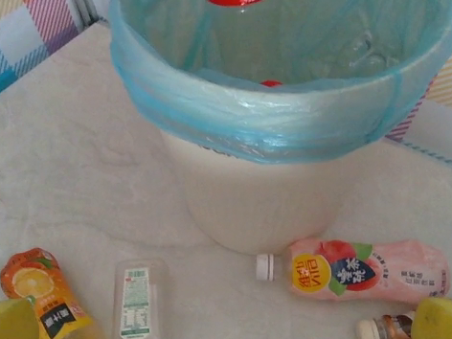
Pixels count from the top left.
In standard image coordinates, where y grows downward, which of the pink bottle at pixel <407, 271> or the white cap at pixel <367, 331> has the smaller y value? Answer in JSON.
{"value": "the pink bottle"}
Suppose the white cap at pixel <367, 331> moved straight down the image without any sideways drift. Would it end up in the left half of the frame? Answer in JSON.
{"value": "no"}
